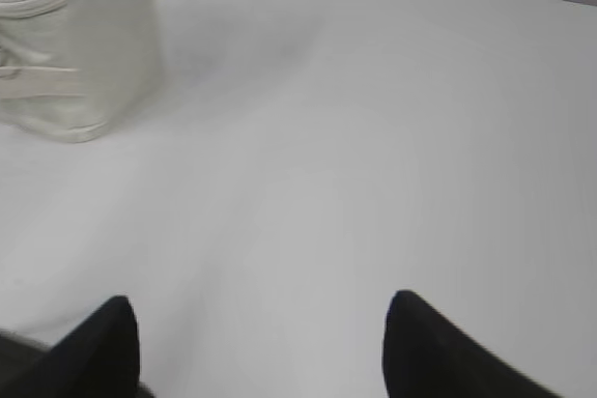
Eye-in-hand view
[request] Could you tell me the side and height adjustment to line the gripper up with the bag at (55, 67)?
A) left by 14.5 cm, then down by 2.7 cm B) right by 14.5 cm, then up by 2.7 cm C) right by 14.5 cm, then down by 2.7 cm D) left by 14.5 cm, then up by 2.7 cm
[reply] D) left by 14.5 cm, then up by 2.7 cm
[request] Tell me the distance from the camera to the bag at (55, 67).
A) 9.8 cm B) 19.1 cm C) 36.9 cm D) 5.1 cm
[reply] C) 36.9 cm
